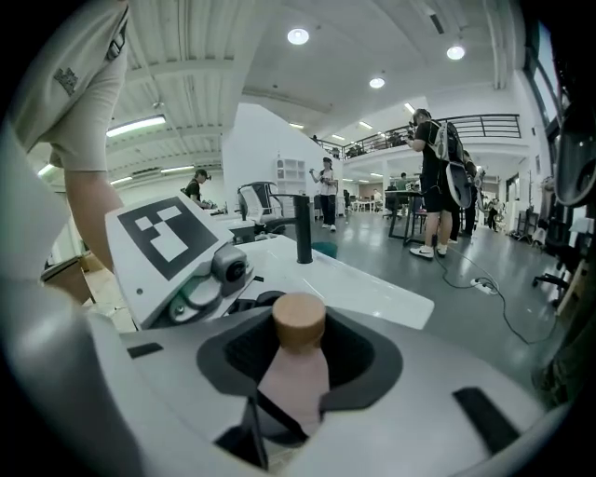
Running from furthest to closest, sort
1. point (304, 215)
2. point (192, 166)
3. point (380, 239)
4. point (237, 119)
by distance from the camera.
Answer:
1. point (192, 166)
2. point (237, 119)
3. point (380, 239)
4. point (304, 215)

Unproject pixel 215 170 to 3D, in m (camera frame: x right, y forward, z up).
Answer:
(-3.311, 4.643, 2.595)

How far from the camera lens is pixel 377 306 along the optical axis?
21.6 cm

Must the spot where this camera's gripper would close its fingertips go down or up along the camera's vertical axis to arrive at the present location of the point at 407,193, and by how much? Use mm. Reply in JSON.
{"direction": "up", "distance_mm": 641}

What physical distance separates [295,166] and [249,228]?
138.47 inches

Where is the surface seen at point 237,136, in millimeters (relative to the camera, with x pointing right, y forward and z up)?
(-1529, 2746, 2416)

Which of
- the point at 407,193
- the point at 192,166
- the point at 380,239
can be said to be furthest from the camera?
the point at 192,166

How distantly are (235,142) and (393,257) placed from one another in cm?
381.3

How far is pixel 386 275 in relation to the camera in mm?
1142

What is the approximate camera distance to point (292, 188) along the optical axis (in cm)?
416.8

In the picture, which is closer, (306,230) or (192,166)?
(306,230)

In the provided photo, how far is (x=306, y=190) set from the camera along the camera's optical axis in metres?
4.456

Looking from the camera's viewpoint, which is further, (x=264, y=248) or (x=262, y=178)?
(x=262, y=178)

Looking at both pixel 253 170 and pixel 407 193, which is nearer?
pixel 407 193

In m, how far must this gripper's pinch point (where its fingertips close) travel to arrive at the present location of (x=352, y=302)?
0.175

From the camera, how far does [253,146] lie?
3.162 metres

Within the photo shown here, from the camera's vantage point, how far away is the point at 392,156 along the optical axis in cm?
458.4

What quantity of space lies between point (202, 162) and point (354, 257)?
18.650 feet

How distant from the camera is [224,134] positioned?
2.468 m

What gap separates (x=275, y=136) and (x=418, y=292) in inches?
182.93

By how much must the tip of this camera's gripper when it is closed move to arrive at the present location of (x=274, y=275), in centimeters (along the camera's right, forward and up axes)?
(-6.2, 24.2, -4.2)

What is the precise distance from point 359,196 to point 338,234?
430.5 cm

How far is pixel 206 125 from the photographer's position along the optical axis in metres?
2.388

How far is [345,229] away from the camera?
9.966 feet

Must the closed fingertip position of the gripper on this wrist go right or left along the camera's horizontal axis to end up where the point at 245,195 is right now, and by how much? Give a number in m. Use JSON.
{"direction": "left", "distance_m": 0.869}

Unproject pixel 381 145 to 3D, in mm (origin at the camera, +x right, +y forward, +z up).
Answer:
(3491, 5022, 4040)

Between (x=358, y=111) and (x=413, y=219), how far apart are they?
6.554 meters
